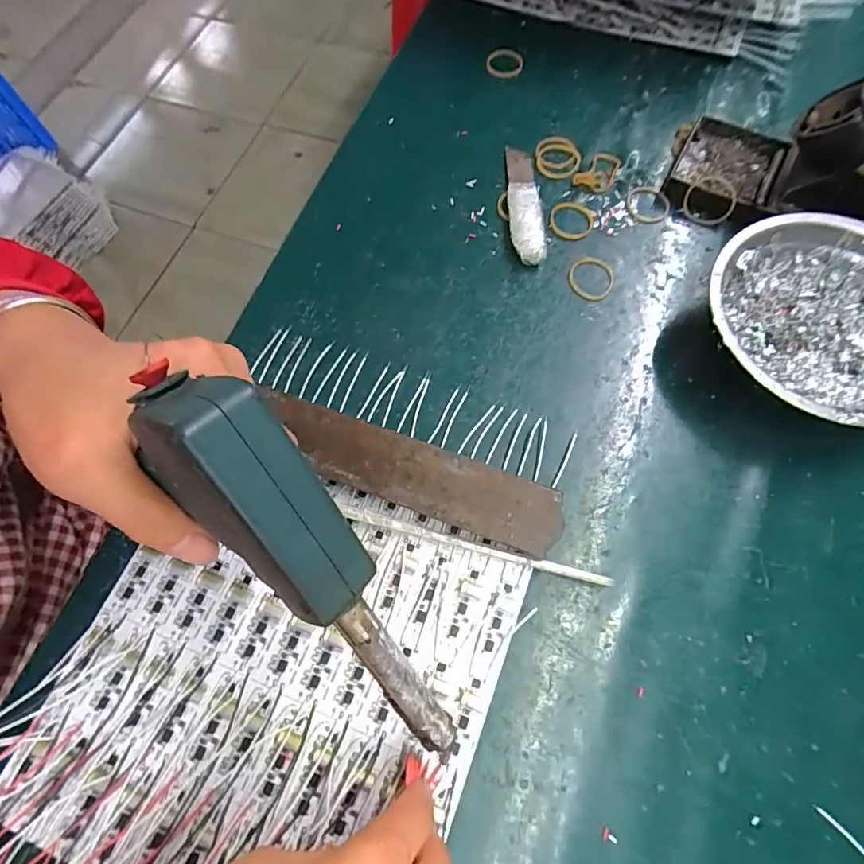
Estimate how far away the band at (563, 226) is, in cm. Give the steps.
Edge pixels: (547, 221), (596, 221)
True size ≈ 3.2 cm
Size in pixels = 596 - 547 = 49 px
Focal length ≈ 480 px
Distance = focal length · true size / size in pixels = 480 · 3.2 / 49 = 31.3 cm
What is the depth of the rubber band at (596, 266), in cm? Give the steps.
Edge pixels: (566, 278), (614, 278)
True size ≈ 3.0 cm
Size in pixels = 614 - 566 = 48 px
Distance = focal length · true size / size in pixels = 480 · 3.0 / 48 = 30.0 cm
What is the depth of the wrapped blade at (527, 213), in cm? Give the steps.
Edge pixels: (516, 149), (531, 266)
True size ≈ 7.8 cm
Size in pixels = √((531 - 516)² + (266 - 149)²) = 118 px
Distance = focal length · true size / size in pixels = 480 · 7.8 / 118 = 31.7 cm
